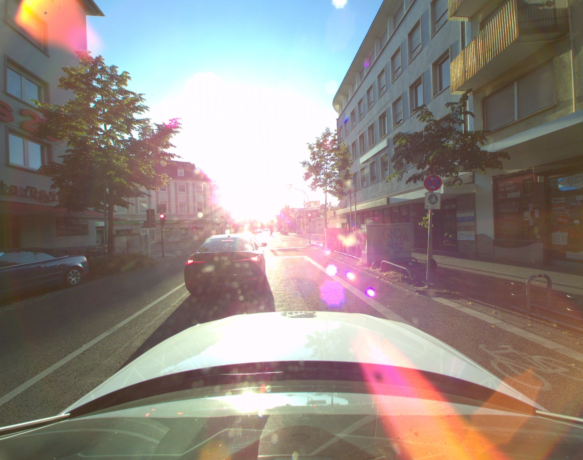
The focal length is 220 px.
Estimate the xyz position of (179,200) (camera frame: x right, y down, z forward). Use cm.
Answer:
(-2069, -501, 3882)

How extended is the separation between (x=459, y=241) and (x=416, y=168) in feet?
18.9

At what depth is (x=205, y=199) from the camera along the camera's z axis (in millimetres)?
41060

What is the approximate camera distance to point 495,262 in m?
7.86

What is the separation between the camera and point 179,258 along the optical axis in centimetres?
1402

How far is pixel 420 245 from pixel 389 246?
5716 millimetres

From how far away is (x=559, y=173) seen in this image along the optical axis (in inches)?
261

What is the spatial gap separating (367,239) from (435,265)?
8.30 ft

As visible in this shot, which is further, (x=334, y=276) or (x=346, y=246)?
(x=346, y=246)

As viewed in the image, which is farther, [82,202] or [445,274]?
[82,202]

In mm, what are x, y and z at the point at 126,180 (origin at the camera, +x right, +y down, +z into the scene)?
(-8169, -2324, 10536)

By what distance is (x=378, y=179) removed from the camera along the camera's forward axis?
17261mm

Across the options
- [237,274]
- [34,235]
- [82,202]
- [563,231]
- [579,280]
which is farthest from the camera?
[34,235]

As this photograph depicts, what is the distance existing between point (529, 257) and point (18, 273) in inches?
599

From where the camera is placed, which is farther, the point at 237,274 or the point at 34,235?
the point at 34,235

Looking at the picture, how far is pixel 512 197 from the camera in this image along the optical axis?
797 cm

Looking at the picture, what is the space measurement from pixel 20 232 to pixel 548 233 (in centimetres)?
2054

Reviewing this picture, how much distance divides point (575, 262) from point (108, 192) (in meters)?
17.8

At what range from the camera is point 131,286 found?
6.71 m

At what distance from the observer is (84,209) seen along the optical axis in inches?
397

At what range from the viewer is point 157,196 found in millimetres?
37172

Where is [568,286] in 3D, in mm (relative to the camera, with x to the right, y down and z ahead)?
(6122, 1288, 4893)

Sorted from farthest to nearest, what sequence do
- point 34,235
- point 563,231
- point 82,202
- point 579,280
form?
point 34,235 → point 82,202 → point 563,231 → point 579,280
